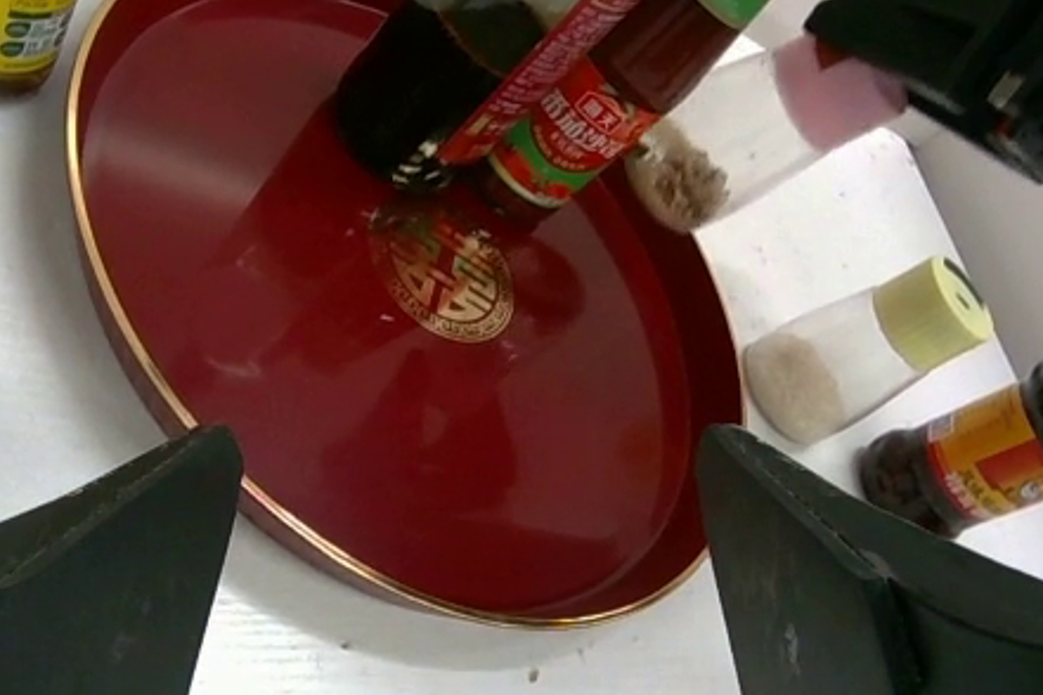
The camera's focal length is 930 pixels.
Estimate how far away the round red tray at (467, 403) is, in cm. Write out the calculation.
Real span ≈ 27.7 cm
Edges: (99, 14), (677, 582)
Apparent span = √((677 - 99)² + (582 - 14)²) = 810 px
Distance = focal length × real span / apparent span = 930 × 27.7 / 810 = 31.8 cm
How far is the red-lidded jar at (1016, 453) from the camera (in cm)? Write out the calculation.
Real span ≈ 5.6 cm
Edges: (994, 394), (1035, 503)
Apparent span = √((1035 - 994)² + (503 - 394)²) = 116 px
Distance = focal length × real span / apparent span = 930 × 5.6 / 116 = 44.9 cm
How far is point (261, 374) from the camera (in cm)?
29.4
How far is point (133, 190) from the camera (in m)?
0.295
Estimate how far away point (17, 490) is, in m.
0.235
